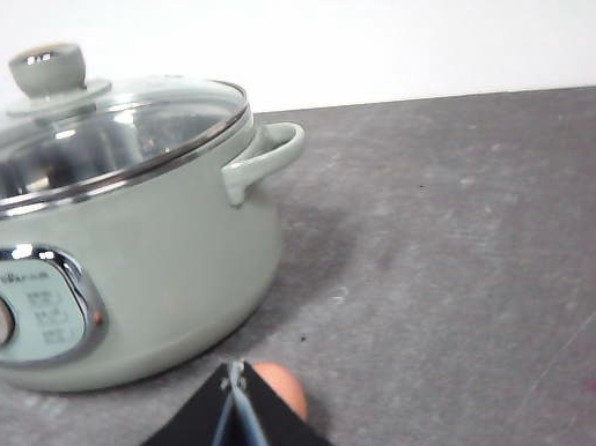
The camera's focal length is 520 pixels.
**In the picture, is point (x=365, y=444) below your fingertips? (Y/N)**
Y

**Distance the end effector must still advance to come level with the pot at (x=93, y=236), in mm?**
Approximately 141 mm

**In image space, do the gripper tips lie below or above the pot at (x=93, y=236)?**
Below

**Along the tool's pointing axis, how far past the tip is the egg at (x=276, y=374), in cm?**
Approximately 11.5 cm

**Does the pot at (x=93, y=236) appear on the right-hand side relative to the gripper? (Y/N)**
N

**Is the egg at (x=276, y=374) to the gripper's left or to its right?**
Right

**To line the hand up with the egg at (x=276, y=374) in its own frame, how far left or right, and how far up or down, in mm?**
Right 21 mm, down 72 mm

